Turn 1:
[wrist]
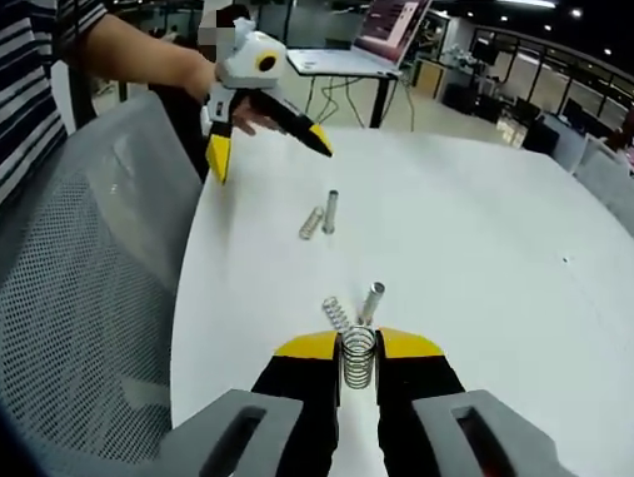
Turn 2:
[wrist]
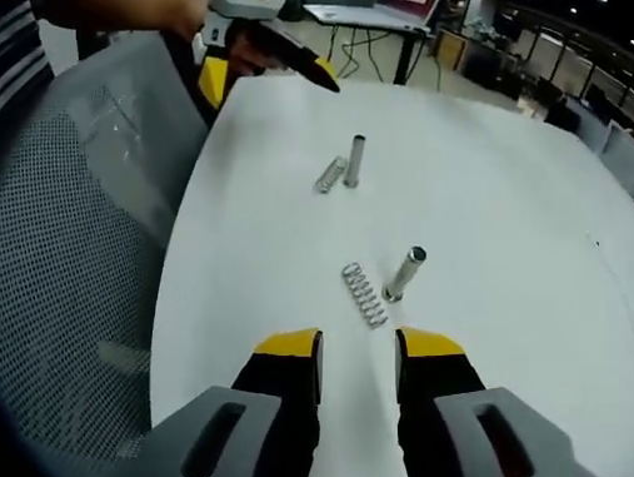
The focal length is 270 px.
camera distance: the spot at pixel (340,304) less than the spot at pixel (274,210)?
yes
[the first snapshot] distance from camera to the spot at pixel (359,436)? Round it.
17 cm
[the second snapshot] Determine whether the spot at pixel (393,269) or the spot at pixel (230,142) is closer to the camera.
the spot at pixel (393,269)
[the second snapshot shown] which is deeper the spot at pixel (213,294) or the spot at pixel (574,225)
the spot at pixel (574,225)
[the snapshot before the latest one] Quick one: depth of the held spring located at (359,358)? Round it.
11 cm
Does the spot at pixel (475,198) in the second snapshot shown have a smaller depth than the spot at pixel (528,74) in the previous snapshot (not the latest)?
yes
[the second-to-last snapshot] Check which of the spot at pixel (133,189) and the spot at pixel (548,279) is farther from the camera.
the spot at pixel (548,279)
